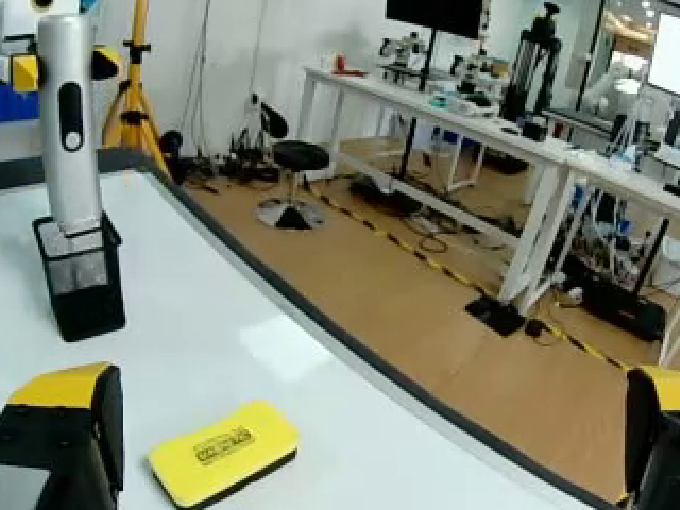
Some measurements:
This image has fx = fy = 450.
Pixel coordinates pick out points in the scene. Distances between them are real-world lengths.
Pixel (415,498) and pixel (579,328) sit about 6 ft from each other.
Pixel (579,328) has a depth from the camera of 6 ft.
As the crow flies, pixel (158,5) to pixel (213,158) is 4 ft.
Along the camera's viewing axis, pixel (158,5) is 7 ft out.
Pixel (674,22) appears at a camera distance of 4 ft.
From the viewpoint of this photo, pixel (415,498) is 1 ft away.
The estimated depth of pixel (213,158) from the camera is 9 ft.
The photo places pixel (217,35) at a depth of 8 ft.
